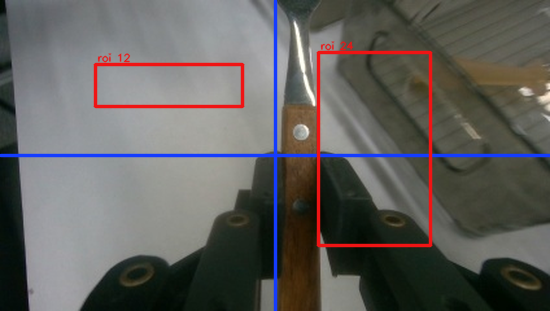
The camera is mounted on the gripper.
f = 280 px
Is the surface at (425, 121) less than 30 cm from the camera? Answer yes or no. yes
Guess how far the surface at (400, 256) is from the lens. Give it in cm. about 5.8 cm
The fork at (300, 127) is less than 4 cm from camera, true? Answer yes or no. no
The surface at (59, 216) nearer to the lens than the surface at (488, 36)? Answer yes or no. yes
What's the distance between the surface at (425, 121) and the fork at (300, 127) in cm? about 8.8 cm
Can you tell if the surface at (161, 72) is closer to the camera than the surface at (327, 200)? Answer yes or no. no
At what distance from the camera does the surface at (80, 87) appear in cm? about 22.3 cm
